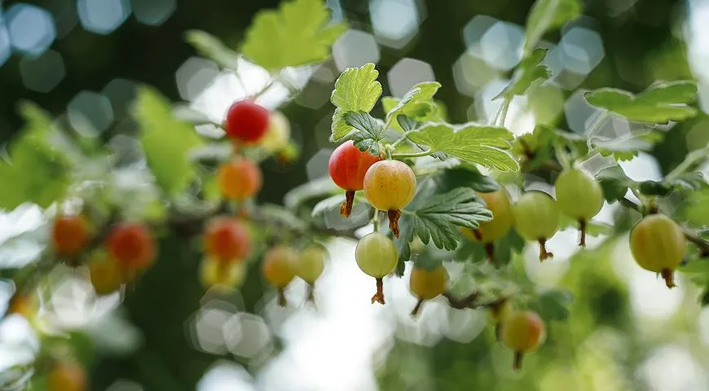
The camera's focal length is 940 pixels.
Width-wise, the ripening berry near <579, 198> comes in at 0.014 metres.
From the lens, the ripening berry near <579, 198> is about 0.269 metres away.
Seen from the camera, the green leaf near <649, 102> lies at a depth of 0.273 metres.
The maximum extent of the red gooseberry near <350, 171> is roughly 0.020 metres.
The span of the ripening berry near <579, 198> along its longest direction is 0.022 metres.
